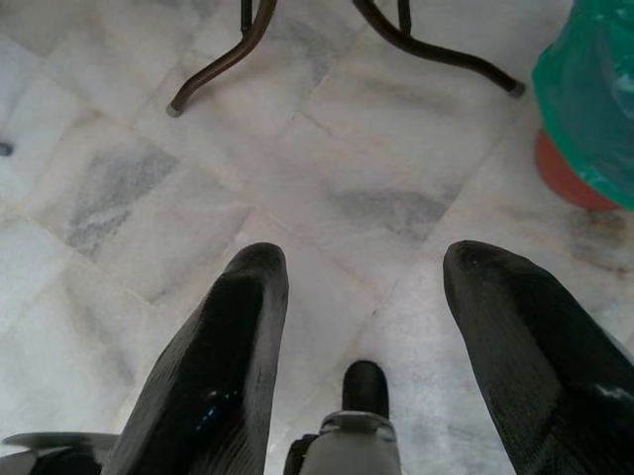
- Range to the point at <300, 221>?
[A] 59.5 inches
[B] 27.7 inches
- B
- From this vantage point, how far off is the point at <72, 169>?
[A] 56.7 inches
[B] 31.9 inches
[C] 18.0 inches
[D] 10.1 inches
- B
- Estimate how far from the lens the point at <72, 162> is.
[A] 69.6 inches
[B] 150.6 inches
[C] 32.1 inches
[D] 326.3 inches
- C
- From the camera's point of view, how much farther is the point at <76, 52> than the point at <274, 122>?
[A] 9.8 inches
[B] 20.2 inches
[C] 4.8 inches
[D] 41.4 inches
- C
